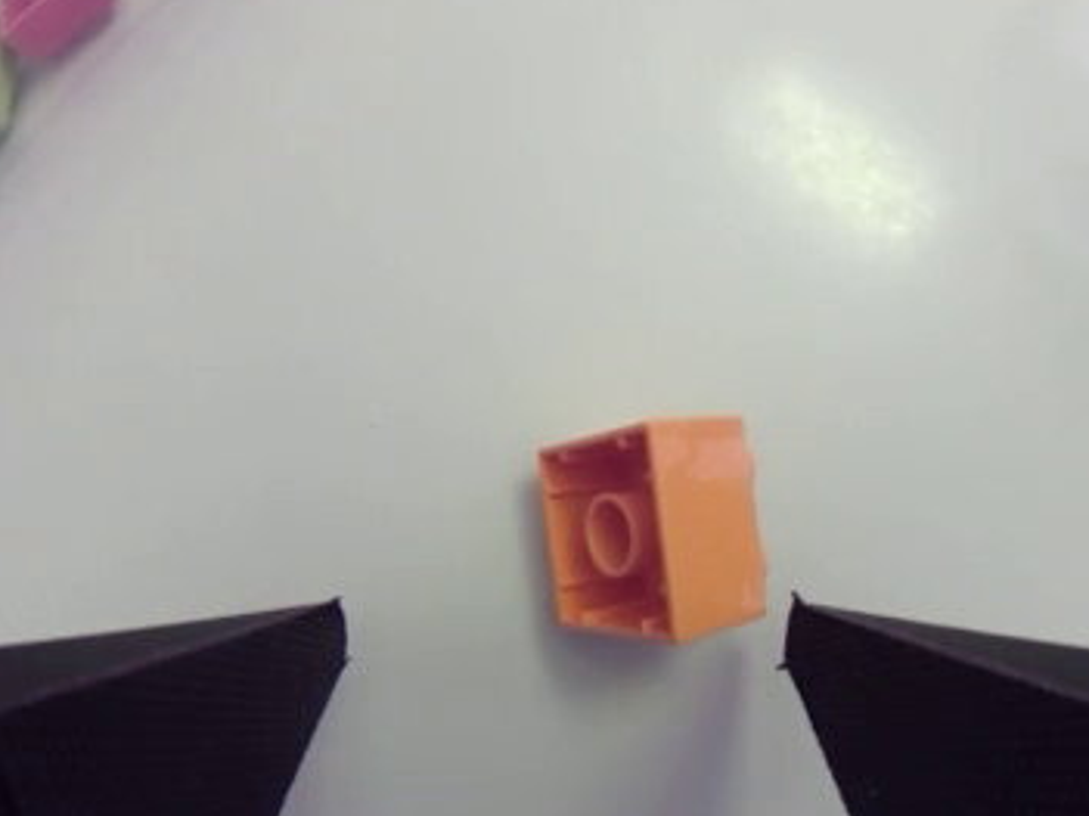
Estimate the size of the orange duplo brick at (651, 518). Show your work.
Real size ≈ 3.1 cm
Edge pixels: (641, 428), (666, 640)
Size in the image = √((666 - 641)² + (640 - 428)²) = 213 px
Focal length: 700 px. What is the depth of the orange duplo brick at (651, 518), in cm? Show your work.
Distance = focal length × real size / size in the image = 700 × 3.1 / 213 = 10.2 cm
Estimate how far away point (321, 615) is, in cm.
10.2
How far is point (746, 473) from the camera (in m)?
0.103
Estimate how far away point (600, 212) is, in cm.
13.5
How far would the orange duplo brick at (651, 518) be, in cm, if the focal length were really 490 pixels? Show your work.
Distance = focal length × real size / size in the image = 490 × 3.1 / 213 = 7.1 cm
